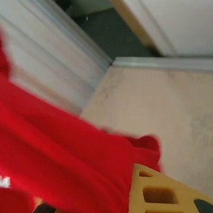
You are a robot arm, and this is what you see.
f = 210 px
is the cloth @ 37,149 more distant from the lens than pixel 209,48
no

Which one is more in the foreground, pixel 201,192 or pixel 57,94?
pixel 201,192

Which one's nearer, pixel 153,206 or pixel 68,82?
pixel 153,206

Tell me the distance from the viewpoint to pixel 61,20.
~76.0 centimeters

How far back from the lens is pixel 137,180?
~7.5 centimeters

